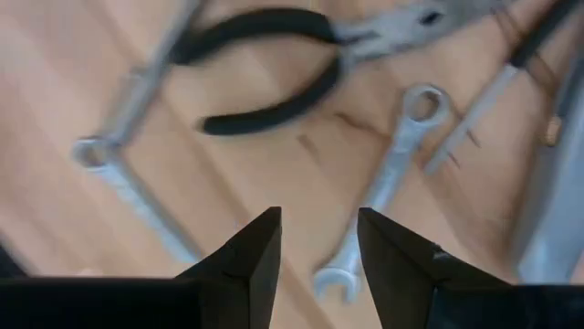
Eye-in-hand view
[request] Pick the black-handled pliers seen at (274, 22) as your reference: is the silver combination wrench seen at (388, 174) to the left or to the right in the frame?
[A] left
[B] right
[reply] B
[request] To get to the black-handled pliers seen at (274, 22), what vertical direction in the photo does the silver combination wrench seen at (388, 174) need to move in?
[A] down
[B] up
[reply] B
